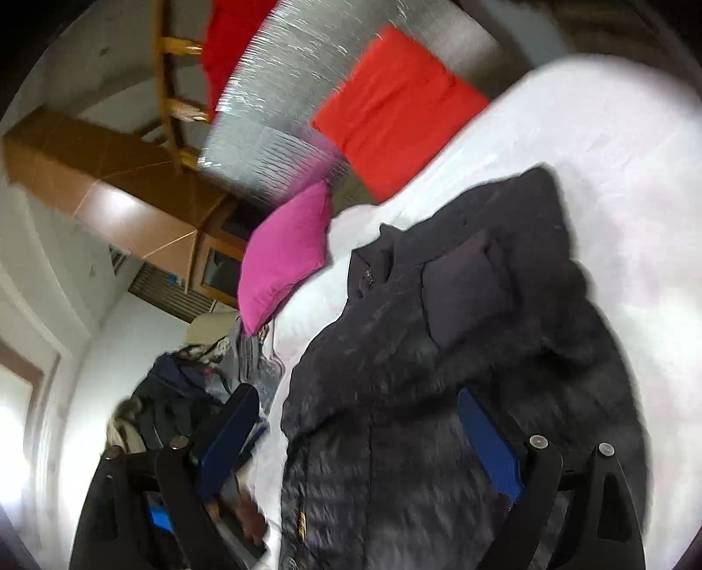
the spot at (392, 146) z-depth: 557 mm.
3D dist the spot at (285, 416) to the spot at (392, 146): 632 mm.
measured depth of the spot at (324, 372): 374 mm.
nearer of the spot at (557, 358) and the spot at (453, 179): The spot at (557, 358).
estimated depth of the spot at (285, 416): 451 mm.
camera proximity the spot at (385, 454) vs the spot at (542, 375): The spot at (542, 375).
